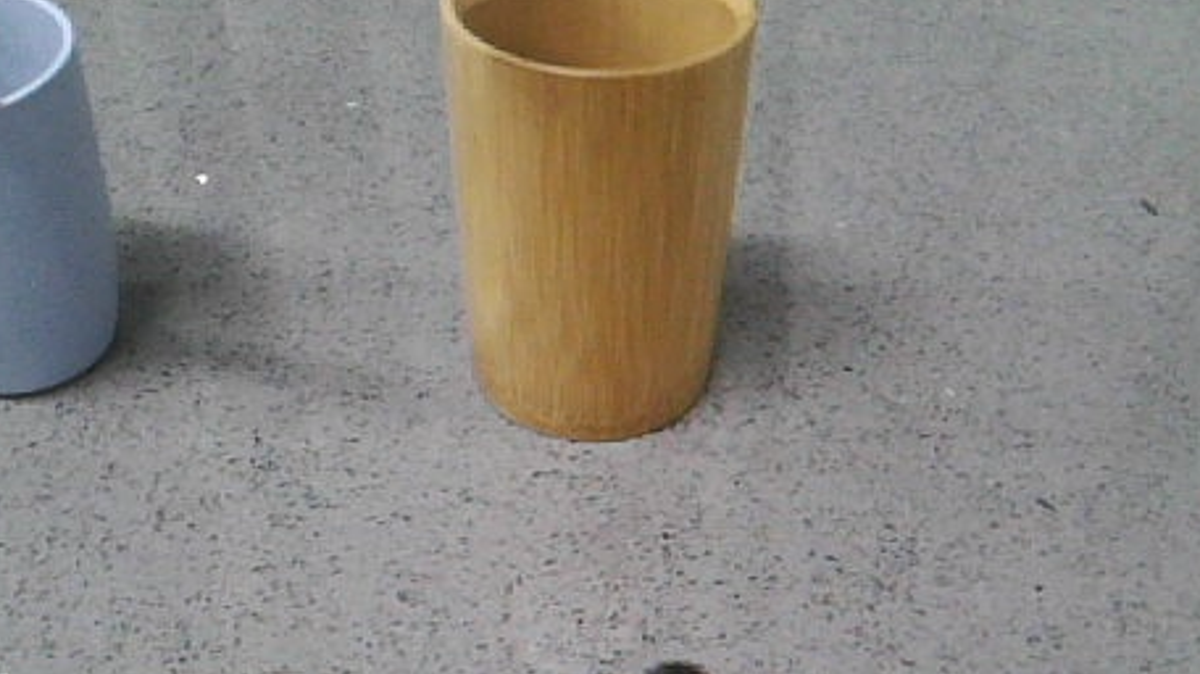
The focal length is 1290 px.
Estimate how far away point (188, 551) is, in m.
0.366
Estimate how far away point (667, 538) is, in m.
0.377
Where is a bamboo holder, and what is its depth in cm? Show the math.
Position in the image: (598, 46)
Edges: (459, 185), (735, 185)
Size in pixels = 735 − 459 = 276 px
Actual size ≈ 7.6 cm
Depth = focal length × actual size ÷ size in pixels = 1290 × 7.6 ÷ 276 = 35.5 cm
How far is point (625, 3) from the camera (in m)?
0.367
